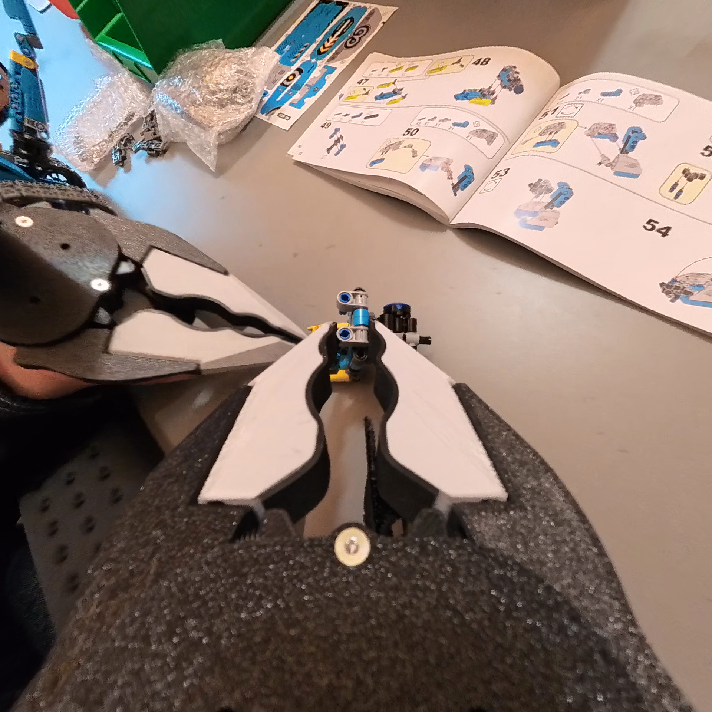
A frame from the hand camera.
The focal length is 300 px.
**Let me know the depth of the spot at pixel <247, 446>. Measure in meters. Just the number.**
0.074

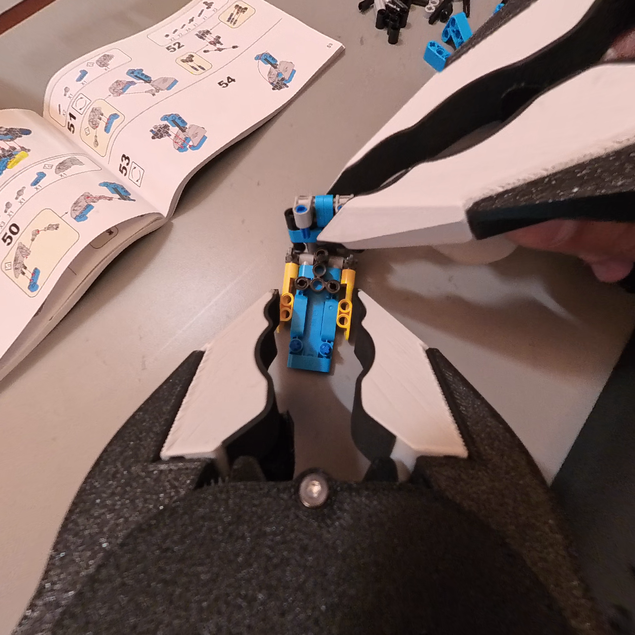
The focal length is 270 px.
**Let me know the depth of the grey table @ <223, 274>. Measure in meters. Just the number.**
0.162

